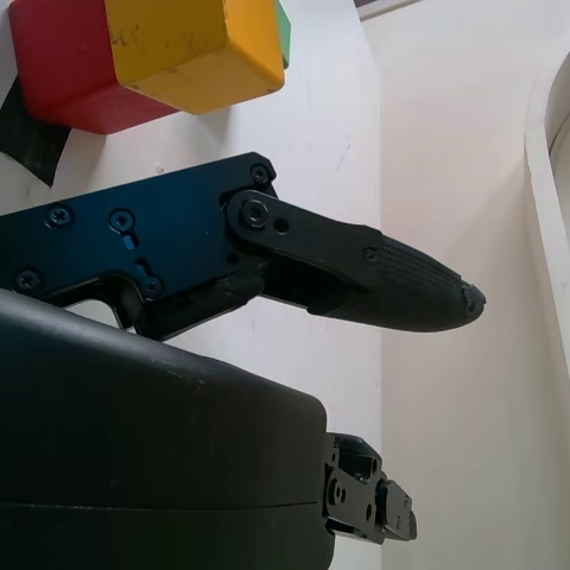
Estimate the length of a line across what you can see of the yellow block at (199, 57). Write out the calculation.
True size ≈ 6.4 cm
Endpoints: (113, 57), (282, 57)
Apparent size = 282 − 113 = 169 px
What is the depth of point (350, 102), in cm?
68.1
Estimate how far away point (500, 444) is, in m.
0.641
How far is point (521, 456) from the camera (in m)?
0.627
